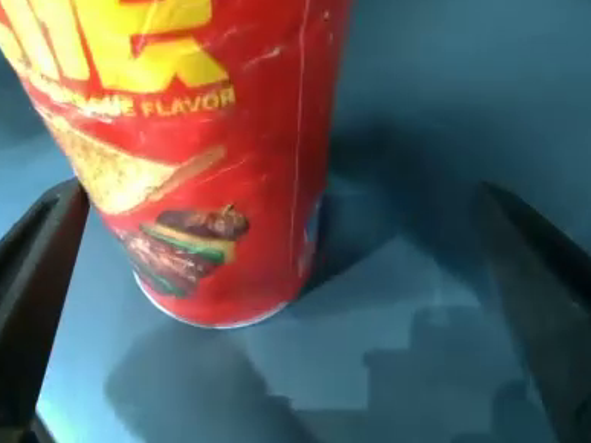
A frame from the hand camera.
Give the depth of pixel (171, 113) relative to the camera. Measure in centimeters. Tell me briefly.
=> Maybe 7.4 centimetres.
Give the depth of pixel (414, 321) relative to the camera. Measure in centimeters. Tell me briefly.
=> Maybe 17.2 centimetres.
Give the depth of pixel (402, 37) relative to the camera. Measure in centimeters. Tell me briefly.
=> Maybe 23.2 centimetres.
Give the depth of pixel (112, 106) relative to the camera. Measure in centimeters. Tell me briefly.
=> Maybe 7.2 centimetres.
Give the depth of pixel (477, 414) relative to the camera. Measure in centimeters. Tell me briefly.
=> Maybe 15.8 centimetres.
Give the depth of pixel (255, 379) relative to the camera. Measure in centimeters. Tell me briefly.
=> Maybe 16.4 centimetres.
